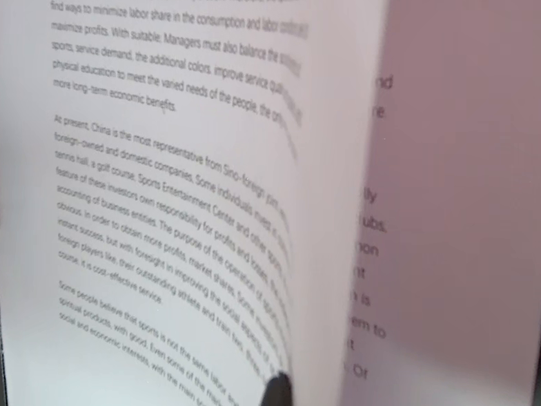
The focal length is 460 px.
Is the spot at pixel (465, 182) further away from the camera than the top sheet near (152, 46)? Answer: No
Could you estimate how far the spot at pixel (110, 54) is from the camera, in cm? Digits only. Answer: 16
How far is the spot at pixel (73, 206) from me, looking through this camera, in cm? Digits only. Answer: 19
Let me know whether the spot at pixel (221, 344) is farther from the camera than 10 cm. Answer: Yes
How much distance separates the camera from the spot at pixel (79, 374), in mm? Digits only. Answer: 213
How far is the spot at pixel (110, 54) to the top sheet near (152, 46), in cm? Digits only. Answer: 2
